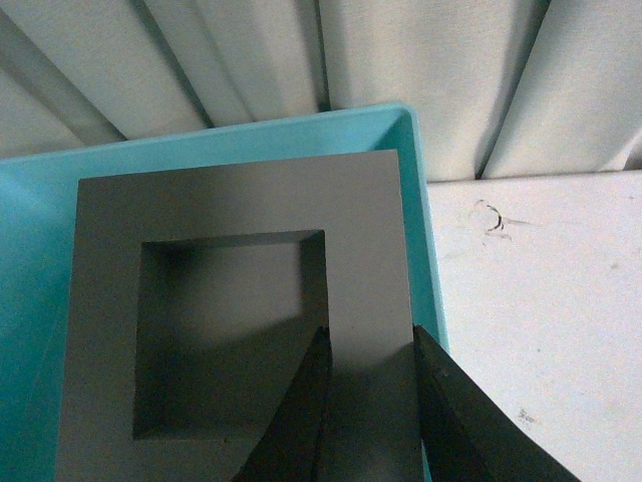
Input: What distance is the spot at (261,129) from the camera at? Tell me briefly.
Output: Roughly 25.6 cm from the viewpoint.
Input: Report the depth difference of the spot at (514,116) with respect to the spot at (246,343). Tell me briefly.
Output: Around 15.1 cm deeper.
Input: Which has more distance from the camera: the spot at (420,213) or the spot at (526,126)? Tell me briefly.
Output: The spot at (526,126), I'd say.
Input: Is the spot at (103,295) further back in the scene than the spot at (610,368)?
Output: No
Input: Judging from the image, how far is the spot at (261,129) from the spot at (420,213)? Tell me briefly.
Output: Around 11.7 cm.
